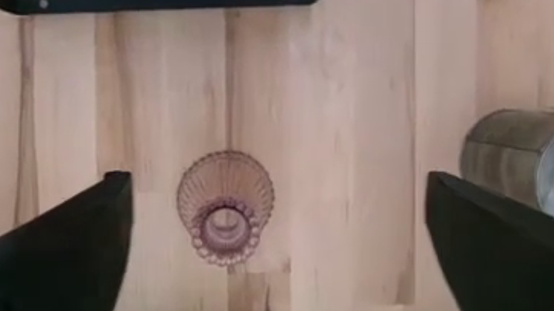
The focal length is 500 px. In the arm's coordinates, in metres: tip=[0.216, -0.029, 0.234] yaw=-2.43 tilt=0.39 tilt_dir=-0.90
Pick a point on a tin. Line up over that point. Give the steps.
Tin: at (527, 153)
Going straight down, the gripper lands at: (249, 151)
Gap right in the image ~ 0.163 m
Gap up in the image ~ 0.001 m
Image right, in the arm's axes = (cos(yaw), sin(yaw)) = (cos(-2.43), sin(-2.43)) = (-0.757, -0.653)
Image up, in the arm's axes = (-sin(yaw), cos(yaw)) = (0.653, -0.757)
Move = gap right * image right + gap up * image up = 0.163 * (-0.757, -0.653) + 0.001 * (0.653, -0.757) = (-0.123, -0.107) m
New position = tip + move = (0.216, -0.029) + (-0.123, -0.107) = (0.093, -0.136) m
Length of the move = sqrt((-0.123)**2 + (-0.107)**2) = 0.163 m
Lined up before moving (within 0.02 m)? 0.163 >= 0.02, so no
